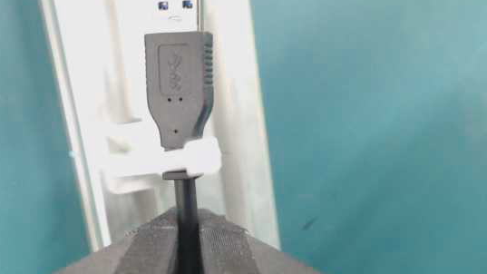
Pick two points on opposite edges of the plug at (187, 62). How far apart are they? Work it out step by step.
Real span: about 1.3 cm
Opposite edges: (146, 63), (211, 62)
Apparent span = sqrt((211 - 146)^2 + (63 - 62)^2) = 65 px
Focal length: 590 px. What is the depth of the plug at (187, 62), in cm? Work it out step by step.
Distance from the camera = focal length * real span / apparent span = 590 * 1.3 / 65 = 11.8 cm
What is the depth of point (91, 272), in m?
0.104
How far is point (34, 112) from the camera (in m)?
0.188
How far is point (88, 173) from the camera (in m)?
0.190
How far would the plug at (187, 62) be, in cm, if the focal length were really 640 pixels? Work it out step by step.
Distance from the camera = focal length * real span / apparent span = 640 * 1.3 / 65 = 12.8 cm
